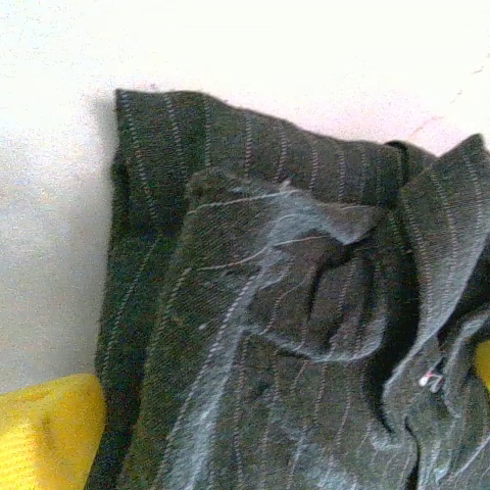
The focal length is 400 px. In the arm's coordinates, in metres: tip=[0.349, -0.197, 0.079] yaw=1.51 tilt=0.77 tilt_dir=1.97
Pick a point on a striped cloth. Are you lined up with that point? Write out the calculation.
Striped cloth: pixel (307, 283)
Spot straight below the gripper: (190, 330)
Gap right in the picture ≈ 0.037 m
Gap up in the picture ≈ 0.013 m
Picture right, in the arm's axes = (cos(yaw), sin(yaw)) = (cos(1.51), sin(1.51)) = (0.061, 0.998)
Picture up, in the arm's axes = (-sin(yaw), cos(yaw)) = (-0.998, 0.061)
Move = gap right × picture right + gap up × picture up = 0.037 × (0.061, 0.998) + 0.013 × (-0.998, 0.061) = (-0.011, 0.038) m
Goal = tip + move = (0.349, -0.197) + (-0.011, 0.038) = (0.338, -0.159) m
Distance to move = √((-0.011)² + 0.038²) = 0.040 m
Lined up (within 0.02 m)? 0.040 ≥ 0.02, so no
